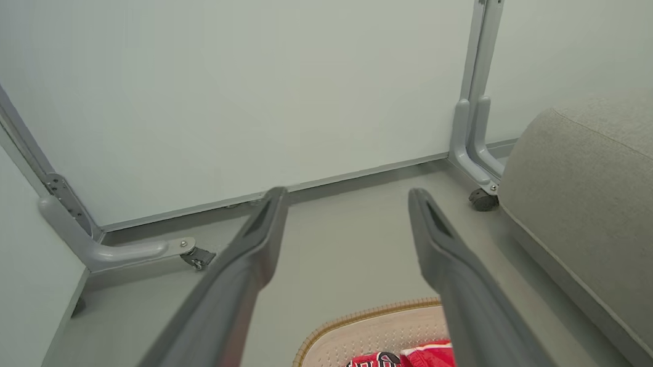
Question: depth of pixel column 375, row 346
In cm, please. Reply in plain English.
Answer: Somewhere near 45 cm.

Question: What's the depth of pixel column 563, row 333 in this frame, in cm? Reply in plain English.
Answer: Depth: 51 cm.

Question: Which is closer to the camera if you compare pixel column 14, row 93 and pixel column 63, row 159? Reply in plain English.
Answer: Going with pixel column 14, row 93.

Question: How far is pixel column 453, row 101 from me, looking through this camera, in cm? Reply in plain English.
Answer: Approximately 79 cm.

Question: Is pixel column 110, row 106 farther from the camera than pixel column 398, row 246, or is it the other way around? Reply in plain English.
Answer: Pixel column 398, row 246 is the more distant one.

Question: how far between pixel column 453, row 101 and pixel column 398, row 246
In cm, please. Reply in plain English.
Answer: Looks like 41 cm.

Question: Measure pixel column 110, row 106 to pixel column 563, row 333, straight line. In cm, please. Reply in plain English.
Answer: Close to 94 cm.

